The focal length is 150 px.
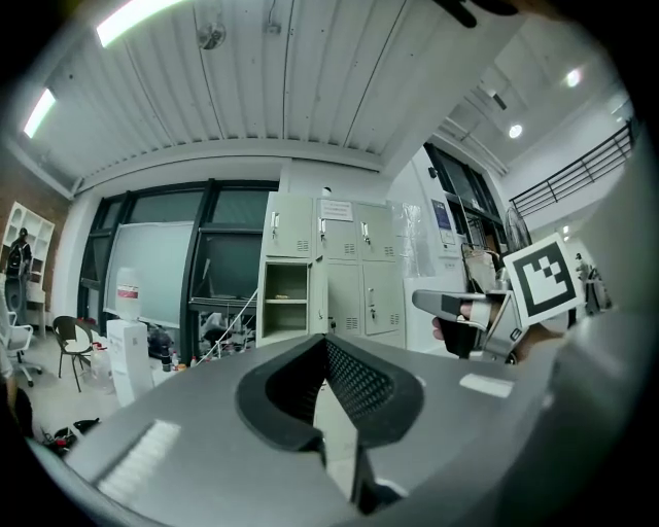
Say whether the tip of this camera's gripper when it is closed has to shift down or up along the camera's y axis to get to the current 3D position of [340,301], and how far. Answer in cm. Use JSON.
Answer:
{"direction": "down", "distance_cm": 17.0}

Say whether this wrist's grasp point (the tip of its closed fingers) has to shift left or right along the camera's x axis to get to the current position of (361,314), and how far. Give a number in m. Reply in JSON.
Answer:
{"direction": "right", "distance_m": 0.189}

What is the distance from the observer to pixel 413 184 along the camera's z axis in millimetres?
1924

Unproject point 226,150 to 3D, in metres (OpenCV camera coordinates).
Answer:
(-1.156, -1.262, 1.336)

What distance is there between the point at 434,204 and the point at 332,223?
1874mm

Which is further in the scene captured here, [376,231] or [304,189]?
[304,189]

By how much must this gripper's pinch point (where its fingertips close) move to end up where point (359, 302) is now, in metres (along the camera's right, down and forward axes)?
(0.178, 0.183, 0.786)

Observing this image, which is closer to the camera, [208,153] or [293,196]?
[293,196]

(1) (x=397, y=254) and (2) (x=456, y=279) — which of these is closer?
(1) (x=397, y=254)

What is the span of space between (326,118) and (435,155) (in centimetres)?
311.9

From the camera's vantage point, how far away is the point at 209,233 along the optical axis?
4.842ft

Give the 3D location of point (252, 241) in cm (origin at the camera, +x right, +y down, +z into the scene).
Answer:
(-85.9, -23.9, 165.0)

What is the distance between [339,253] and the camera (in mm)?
941

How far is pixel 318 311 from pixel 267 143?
6.153ft

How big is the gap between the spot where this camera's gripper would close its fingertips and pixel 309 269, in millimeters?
778

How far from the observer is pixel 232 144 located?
4.466 feet

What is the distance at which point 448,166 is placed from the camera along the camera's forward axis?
9.436 feet

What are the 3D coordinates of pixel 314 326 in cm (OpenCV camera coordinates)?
(-7.4, 33.8, 77.7)

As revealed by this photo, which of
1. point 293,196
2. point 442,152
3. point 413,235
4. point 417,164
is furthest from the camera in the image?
point 442,152

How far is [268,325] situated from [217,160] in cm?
188.8

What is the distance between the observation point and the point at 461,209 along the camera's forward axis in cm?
253.8

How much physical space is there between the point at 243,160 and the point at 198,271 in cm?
134.1

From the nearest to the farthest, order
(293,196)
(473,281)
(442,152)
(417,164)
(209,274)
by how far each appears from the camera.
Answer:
(293,196)
(209,274)
(473,281)
(417,164)
(442,152)

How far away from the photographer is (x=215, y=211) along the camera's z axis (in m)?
1.67

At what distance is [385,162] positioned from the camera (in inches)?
64.21

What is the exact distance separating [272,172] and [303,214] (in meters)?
1.17

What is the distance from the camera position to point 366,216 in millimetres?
1048
